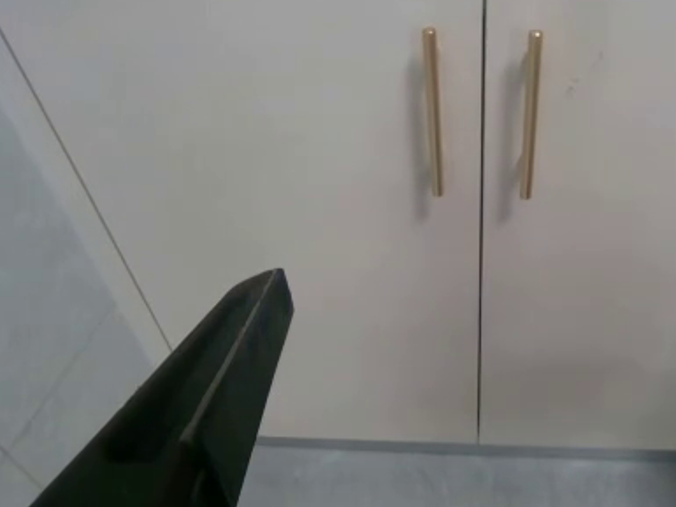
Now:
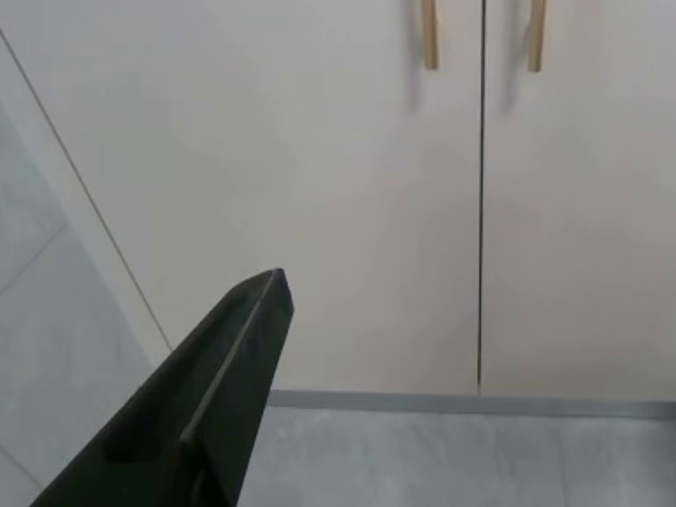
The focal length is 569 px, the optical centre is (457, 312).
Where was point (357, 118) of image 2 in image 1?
[371, 224]
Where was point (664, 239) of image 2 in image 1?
[642, 319]
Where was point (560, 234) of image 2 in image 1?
[550, 314]
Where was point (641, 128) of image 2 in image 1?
[620, 234]
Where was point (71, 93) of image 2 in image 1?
[121, 201]
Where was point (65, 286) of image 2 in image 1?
[110, 358]
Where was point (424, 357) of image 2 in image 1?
[428, 411]
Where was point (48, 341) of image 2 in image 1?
[96, 408]
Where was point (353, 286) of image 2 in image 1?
[366, 354]
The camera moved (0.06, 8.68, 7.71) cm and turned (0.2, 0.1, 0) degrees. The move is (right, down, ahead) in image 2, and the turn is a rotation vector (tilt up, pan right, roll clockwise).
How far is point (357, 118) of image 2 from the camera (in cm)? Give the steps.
Same point in image 1: (371, 224)
Lens distortion: small
With the camera's turn undone = (371, 224) rotated by (-0.2, -0.1, 0) degrees = (370, 226)
Disparity in y = 226 - 118 = 108 px
Pixels from centre = 226 - 312 = -86 px
Depth = (focal length · move down - pixels from centre · move ahead) / disparity = (569 · 8.68 - (-86) · 7.71) / 108 = (4938.92 - (-663.06)) / 108 = 5601.98 / 108 = 51.9 cm
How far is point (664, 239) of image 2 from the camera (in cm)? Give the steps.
Same point in image 1: (642, 319)
Lens distortion: small
With the camera's turn undone = (642, 319) rotated by (-0.2, -0.1, 0) degrees = (641, 321)
Disparity in y = 321 - 239 = 82 px
Pixels from centre = 321 - 312 = 9 px
Depth = (focal length · move down - pixels from centre · move ahead) / disparity = (569 · 8.68 - 9 · 7.71) / 82 = (4938.92 - 69.39) / 82 = 4869.53 / 82 = 59.4 cm
